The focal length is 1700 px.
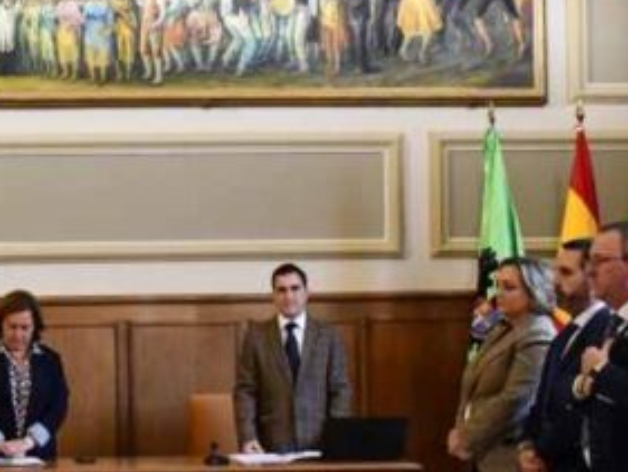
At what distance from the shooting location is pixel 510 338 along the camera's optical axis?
709 cm

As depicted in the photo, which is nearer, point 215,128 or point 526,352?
point 526,352

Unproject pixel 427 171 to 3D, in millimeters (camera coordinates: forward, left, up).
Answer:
(10231, -651, 373)

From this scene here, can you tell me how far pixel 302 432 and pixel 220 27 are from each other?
2623mm

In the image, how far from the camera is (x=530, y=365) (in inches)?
275

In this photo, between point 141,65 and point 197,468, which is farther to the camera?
point 141,65

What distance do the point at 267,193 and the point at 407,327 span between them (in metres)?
1.14

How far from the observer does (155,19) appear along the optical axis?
9919 mm

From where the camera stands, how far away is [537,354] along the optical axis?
6.98 metres

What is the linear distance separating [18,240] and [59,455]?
1260mm

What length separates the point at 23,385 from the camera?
8110 millimetres

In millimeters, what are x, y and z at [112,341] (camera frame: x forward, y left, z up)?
(9757, 1152, -601)

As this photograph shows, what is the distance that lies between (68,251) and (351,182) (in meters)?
1.71

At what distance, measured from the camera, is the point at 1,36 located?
31.9 feet

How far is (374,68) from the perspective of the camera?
10191 mm

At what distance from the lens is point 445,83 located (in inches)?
405

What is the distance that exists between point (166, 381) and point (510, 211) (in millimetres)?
2195

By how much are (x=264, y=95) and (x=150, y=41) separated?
2.40 feet

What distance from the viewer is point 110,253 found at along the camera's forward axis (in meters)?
9.82

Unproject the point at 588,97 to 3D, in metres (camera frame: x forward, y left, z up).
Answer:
(10.48, -1.59, 0.80)
